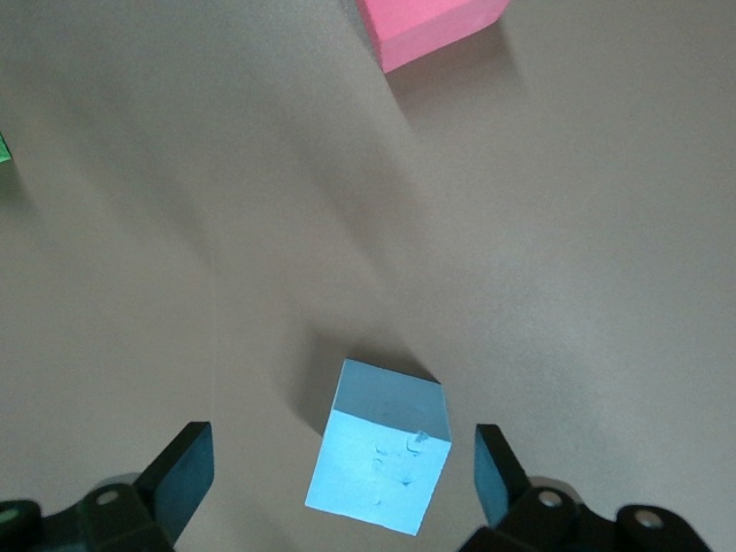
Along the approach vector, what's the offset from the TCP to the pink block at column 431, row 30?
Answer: Approximately 1.1 inches.
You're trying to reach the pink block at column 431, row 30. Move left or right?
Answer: Hmm, right.
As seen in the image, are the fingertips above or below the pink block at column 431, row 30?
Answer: In the image, the fingertips are below the pink block at column 431, row 30.
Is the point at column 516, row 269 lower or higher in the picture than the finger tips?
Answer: In the picture, the point at column 516, row 269 appears higher than the finger tips.
